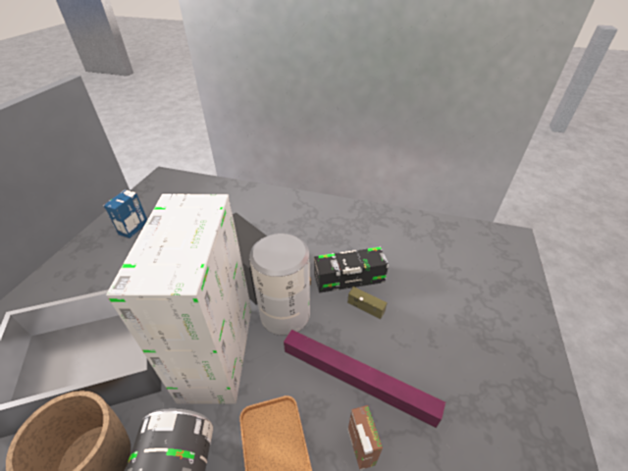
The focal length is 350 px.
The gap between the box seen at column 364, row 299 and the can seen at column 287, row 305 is 54 millimetres.
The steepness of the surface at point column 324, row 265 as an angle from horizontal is 0 deg.
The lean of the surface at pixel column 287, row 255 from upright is 90 deg.
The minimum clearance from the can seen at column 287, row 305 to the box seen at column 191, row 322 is 14 millimetres.
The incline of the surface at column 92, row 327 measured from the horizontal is 1 deg.
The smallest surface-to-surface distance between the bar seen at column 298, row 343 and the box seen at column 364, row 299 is 80 millimetres.
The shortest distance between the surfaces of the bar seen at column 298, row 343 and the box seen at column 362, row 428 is 34 millimetres.
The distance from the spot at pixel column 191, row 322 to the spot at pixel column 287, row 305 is 140 millimetres.
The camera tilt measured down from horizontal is 42 deg.
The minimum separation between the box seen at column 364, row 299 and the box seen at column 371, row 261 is 14 millimetres.
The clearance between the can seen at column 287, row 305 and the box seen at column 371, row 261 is 26 millimetres.
